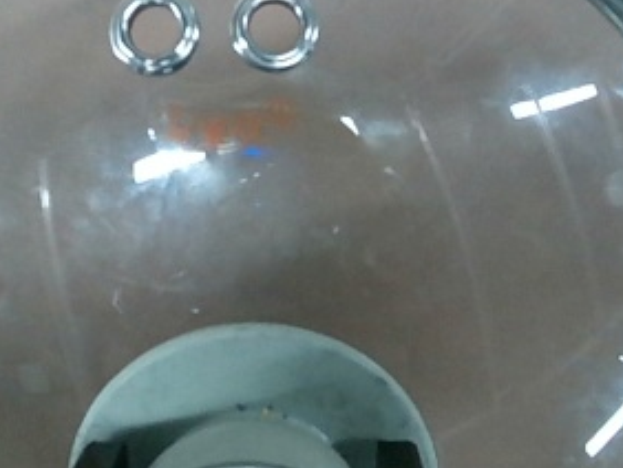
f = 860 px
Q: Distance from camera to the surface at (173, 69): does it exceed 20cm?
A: Yes
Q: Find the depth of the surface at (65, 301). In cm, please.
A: Roughly 26.5cm
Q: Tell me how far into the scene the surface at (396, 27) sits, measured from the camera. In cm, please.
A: Roughly 24.6cm
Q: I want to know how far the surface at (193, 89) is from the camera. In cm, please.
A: Roughly 25.0cm
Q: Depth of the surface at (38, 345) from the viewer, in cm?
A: Roughly 26.6cm
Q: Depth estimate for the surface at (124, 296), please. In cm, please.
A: Roughly 26.8cm
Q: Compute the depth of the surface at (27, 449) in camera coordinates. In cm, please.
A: Roughly 27.1cm
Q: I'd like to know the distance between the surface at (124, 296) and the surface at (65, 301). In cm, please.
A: Roughly 1.8cm
